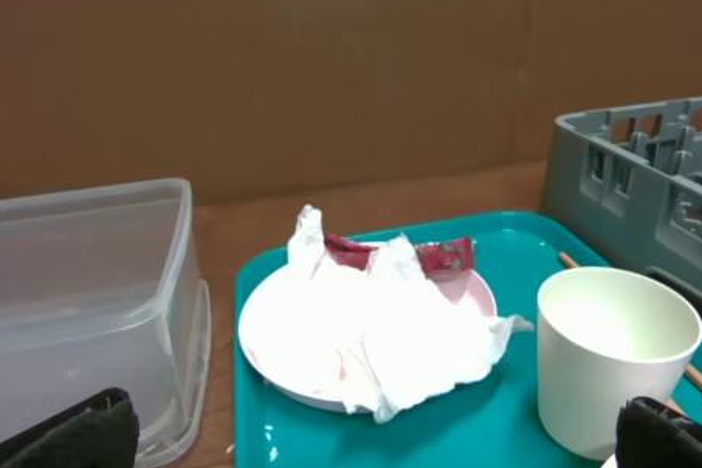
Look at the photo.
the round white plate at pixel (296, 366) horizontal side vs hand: left
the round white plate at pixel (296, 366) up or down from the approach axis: down
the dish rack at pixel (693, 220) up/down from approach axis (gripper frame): down by 7.2 centimeters
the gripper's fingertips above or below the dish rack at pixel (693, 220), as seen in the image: below
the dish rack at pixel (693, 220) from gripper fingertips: 34.7 centimeters
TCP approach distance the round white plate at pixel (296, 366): 19.7 centimeters
